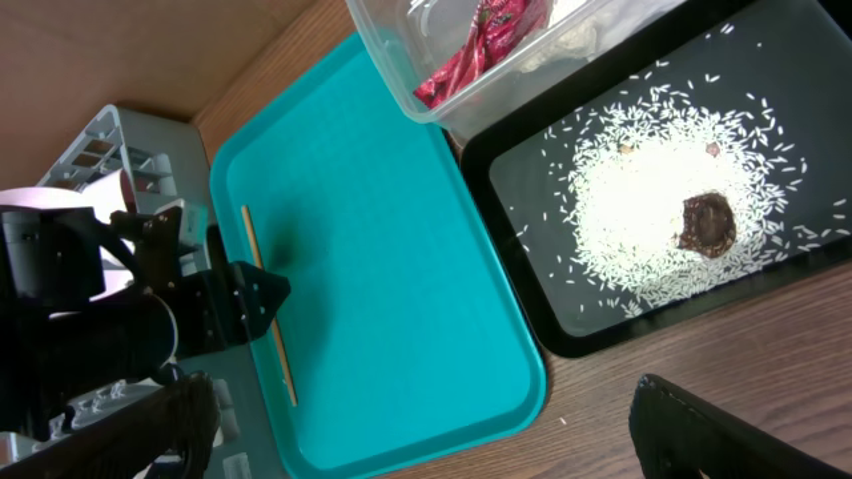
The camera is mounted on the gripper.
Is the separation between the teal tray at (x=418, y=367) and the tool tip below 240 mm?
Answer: no
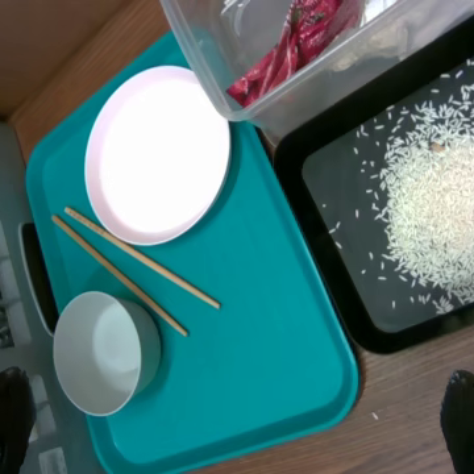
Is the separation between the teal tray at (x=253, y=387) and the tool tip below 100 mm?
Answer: no
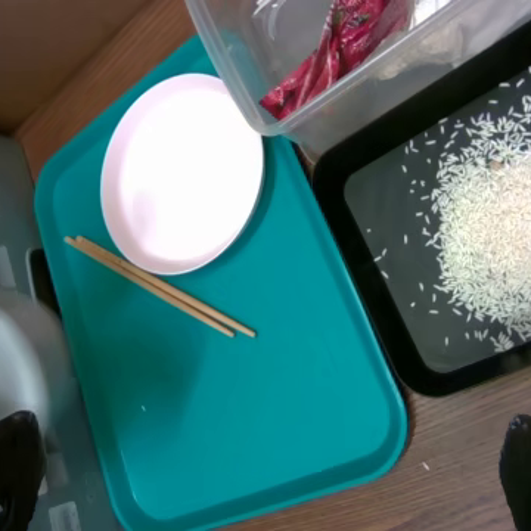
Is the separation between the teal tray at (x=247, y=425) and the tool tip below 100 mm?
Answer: no
